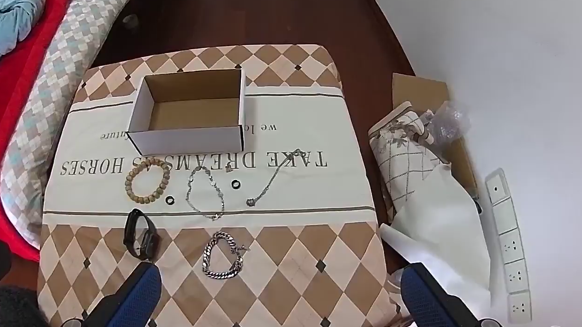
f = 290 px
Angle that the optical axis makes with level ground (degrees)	61
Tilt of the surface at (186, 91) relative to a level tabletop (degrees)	86
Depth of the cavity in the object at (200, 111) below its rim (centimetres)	6.6
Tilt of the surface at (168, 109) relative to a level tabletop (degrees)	3
